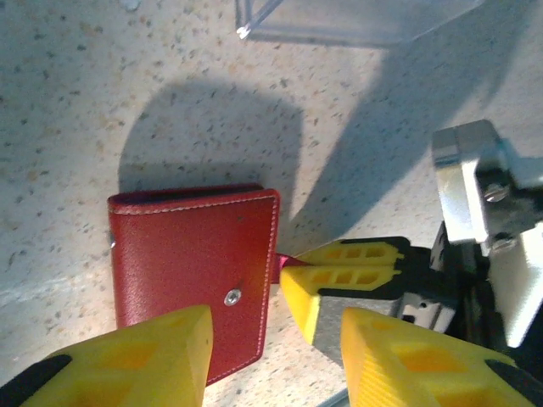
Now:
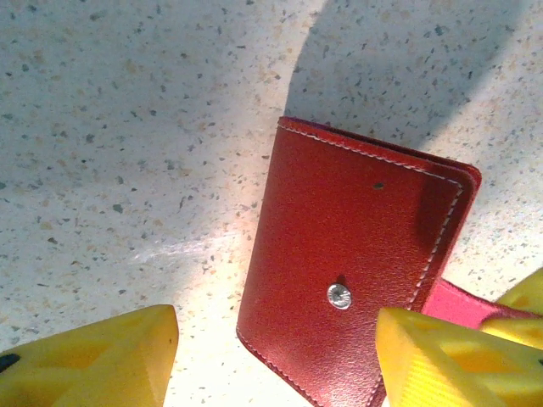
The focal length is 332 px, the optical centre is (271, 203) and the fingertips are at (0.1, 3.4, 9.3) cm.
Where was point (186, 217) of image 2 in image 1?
[18, 274]
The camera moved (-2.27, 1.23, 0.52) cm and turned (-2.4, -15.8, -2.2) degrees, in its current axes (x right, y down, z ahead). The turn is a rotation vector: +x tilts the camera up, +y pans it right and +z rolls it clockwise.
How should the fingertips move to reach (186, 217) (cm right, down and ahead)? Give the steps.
Same point in image 1: (18, 274)
Lens distortion: small
With the camera's turn undone = (18, 274) rotated by (2.4, 15.8, 2.2) degrees = (139, 244)
Parallax in x = 139 - 186 = -47 px
Pixels from centre = 139 - 271 = -132 px
Depth = (focal length × move right - pixels from centre × move ahead) / parallax = (332 × (-2.27) - (-132) × 0.52) / (-47) = (-753.64 - (-68.64)) / (-47) = -685 / (-47) = 14.6 cm
Right of the camera = (x - centre x) × depth / focal length = (186 - 271) × 14.6 / 332 = -3.7 cm
Down from the camera = (y - centre y) × depth / focal length = (217 - 203) × 14.6 / 332 = 0.6 cm
From the fingertips = (right, down, depth) - fingertips = (-3.7, 0.6, 14.6) - (0.1, 3.4, 9.3) = (-3.8, -2.8, 5.3) cm
Would closing now pinch that exact spot? no
